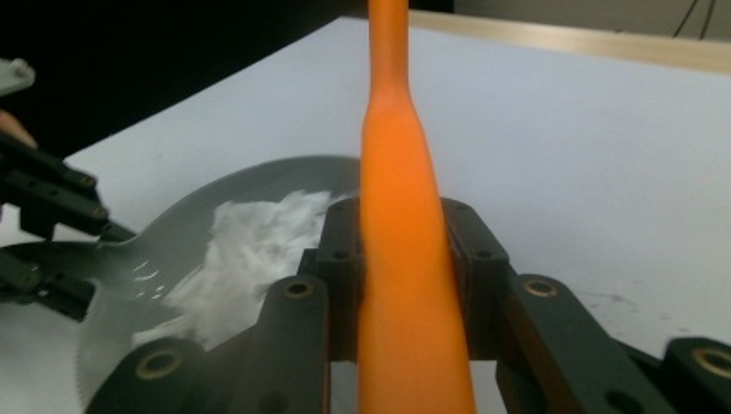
Q1. distance from camera to the orange brush handle located at column 406, row 259?
A1. Around 86 mm.

Q2. Range to the point at column 540, row 30?
A2. Around 423 mm.

Q3. Depth estimate for the pan located at column 173, row 250, please.
A3. Around 207 mm.

Q4. Could you check which is nearer to the camera, the point at column 380, row 333 or the point at column 190, row 249?
A4. The point at column 380, row 333.

Q5. Distance from camera: which is greater, the point at column 362, row 64 or the point at column 538, row 259?
A5. The point at column 362, row 64.

Q6. distance from camera to the point at column 449, row 175?
A6. Around 246 mm.

